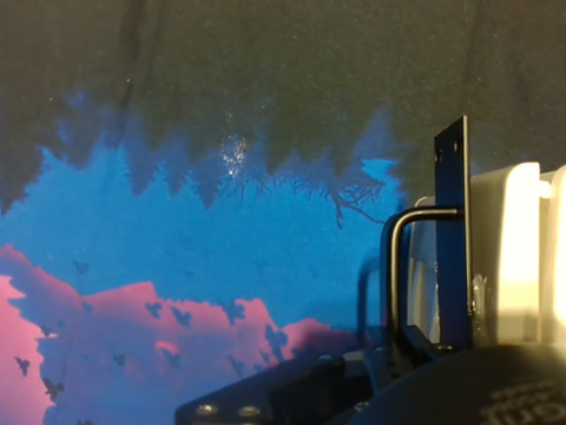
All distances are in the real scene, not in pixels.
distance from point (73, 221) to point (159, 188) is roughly sixty-two millimetres
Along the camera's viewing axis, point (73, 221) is three hundred seventy millimetres out.
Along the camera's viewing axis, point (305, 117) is three hundred seventy-four millimetres out.
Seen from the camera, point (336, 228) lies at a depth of three hundred seventy-three millimetres.
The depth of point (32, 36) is three hundred seventy-three millimetres.
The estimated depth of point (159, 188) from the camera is three hundred seventy-two millimetres.
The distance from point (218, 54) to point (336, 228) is one hundred forty-six millimetres.
